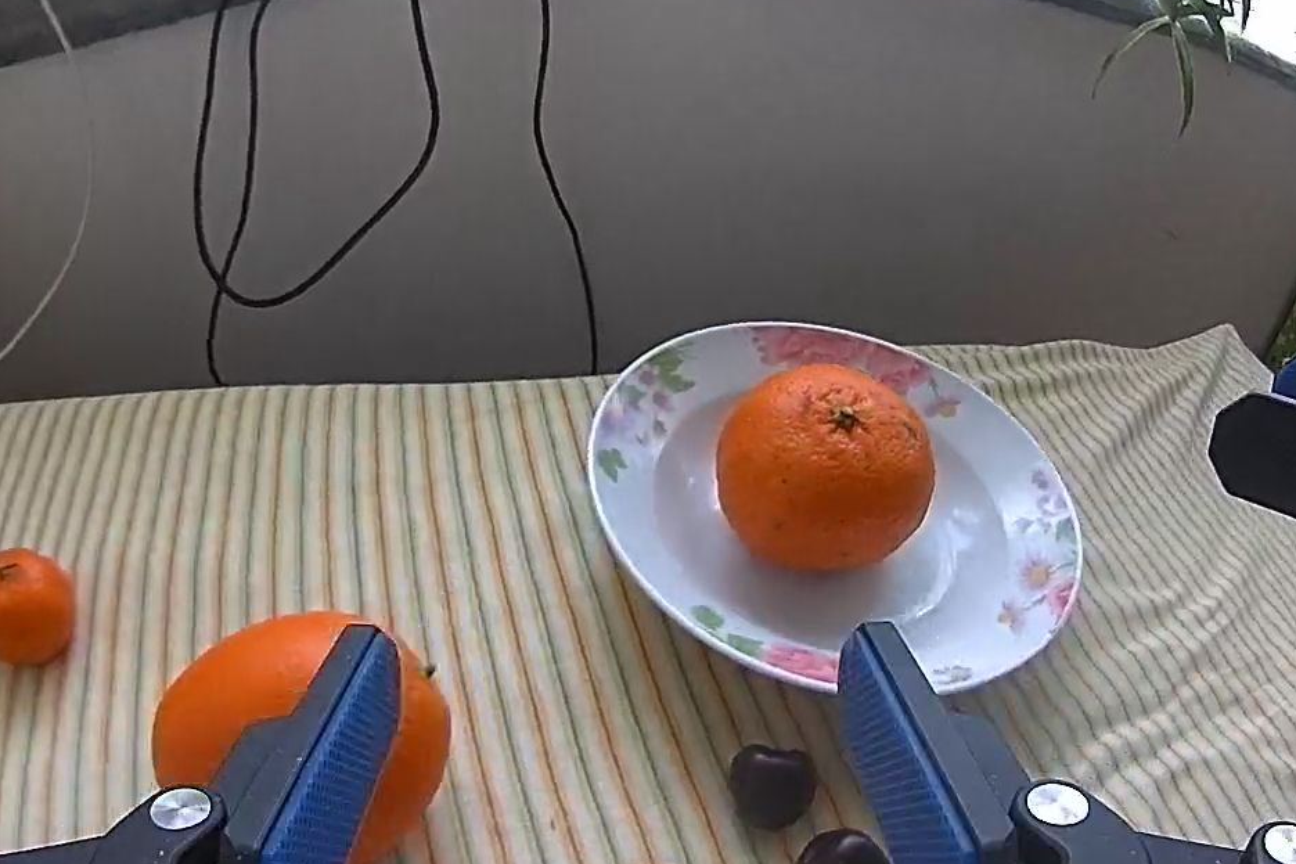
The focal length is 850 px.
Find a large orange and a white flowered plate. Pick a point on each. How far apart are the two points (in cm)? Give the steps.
Large orange: pixel (824, 485), depth ~ 25.1 cm
White flowered plate: pixel (1015, 572), depth ~ 27.4 cm
Offset across the image ~ 8.5 cm
Depth offset = 27.4 - 25.1 = 2.3 cm
Distance = sqrt(offset across the image**2 + depth offset**2) = sqrt(8.5**2 + 2.3**2) = 8.8 cm
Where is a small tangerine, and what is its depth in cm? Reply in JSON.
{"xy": [18, 603], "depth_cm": 20.6}
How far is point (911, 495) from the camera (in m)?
0.257
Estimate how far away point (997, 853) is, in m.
0.068
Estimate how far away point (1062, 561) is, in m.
0.267
